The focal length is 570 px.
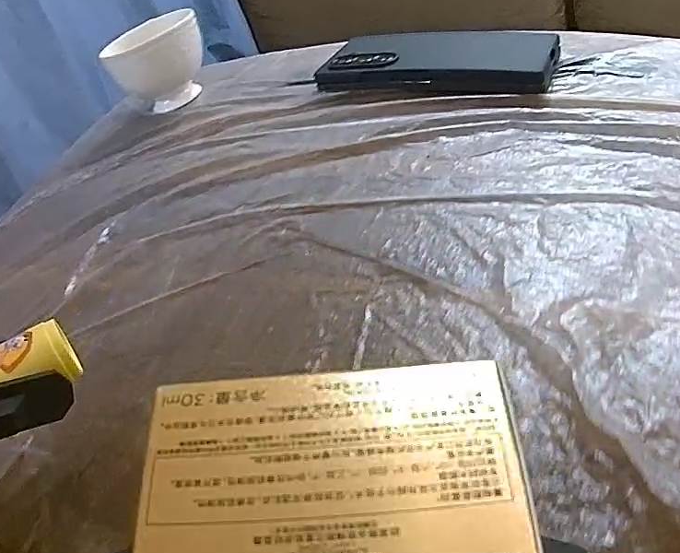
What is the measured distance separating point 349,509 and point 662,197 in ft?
0.67

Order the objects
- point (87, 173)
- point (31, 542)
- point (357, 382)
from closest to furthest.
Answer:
point (357, 382)
point (31, 542)
point (87, 173)

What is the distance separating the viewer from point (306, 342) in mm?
211

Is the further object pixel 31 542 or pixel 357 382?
pixel 31 542

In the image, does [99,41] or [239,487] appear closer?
[239,487]

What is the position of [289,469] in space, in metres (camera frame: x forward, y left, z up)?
(0.087, 0.008, -0.031)

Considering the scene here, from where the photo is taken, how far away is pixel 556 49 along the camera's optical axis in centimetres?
31.6

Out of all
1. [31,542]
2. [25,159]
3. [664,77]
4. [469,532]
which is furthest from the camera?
[25,159]

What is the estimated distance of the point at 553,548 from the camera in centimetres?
8.5

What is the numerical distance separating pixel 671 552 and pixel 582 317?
0.286 ft

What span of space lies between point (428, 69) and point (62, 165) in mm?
309

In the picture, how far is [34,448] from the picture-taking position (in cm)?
21.1

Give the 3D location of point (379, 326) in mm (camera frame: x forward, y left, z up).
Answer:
(206, -14, -18)

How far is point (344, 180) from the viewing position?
283mm

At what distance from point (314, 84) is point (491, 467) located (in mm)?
351

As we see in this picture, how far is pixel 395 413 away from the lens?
0.307 ft

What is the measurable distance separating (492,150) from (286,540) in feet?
0.76

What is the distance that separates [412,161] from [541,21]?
1299 mm

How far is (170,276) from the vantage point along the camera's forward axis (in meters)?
0.27

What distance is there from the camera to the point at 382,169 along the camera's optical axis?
0.28 meters

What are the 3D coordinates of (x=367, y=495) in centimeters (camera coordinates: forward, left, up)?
(8.2, -0.4, -3.4)

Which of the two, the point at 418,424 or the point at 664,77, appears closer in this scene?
the point at 418,424

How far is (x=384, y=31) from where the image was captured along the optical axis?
58.08 inches
